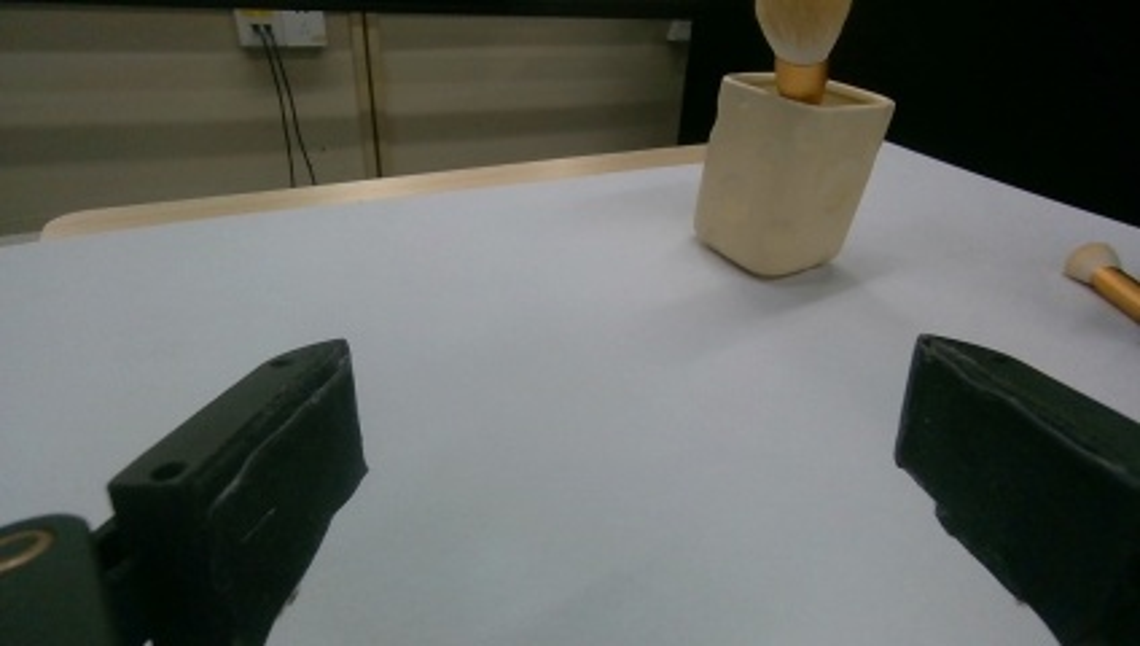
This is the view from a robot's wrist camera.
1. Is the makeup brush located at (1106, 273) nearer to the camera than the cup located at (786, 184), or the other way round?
cup
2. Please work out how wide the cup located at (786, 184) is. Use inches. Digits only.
3.9
